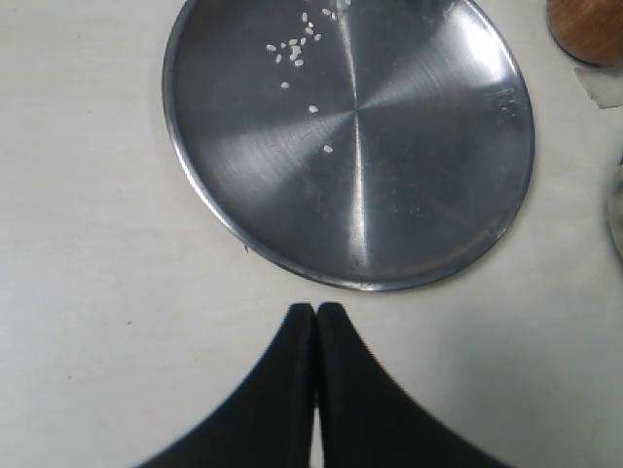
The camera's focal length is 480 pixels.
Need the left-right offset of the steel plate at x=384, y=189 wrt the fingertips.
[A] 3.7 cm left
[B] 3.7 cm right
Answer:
B
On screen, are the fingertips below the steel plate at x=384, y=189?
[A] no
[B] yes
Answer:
B
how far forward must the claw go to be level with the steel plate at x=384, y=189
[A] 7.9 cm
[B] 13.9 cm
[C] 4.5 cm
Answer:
B
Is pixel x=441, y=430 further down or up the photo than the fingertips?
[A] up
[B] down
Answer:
B
